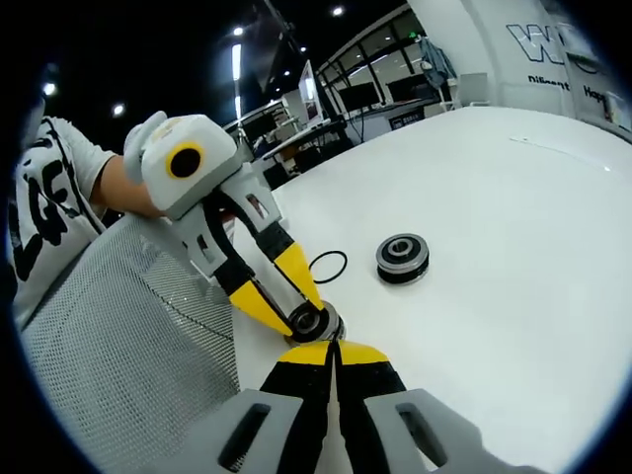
The spot at (342, 169) has a depth from the camera of 19 inches.
Along the camera's viewing axis, the spot at (471, 117) is 20 inches out.
The Euclidean distance from the spot at (444, 96) to the spot at (397, 289) measures 104 inches.
For the spot at (444, 96) versus the spot at (360, 85), closer to the camera is the spot at (444, 96).
The distance from the camera to the spot at (335, 294) is 7 inches.
Depth-wise, of the spot at (337, 414) and the spot at (397, 289), the nearer is the spot at (337, 414).
Measured point to point, the spot at (337, 414) and the spot at (335, 294) are 4 inches apart.
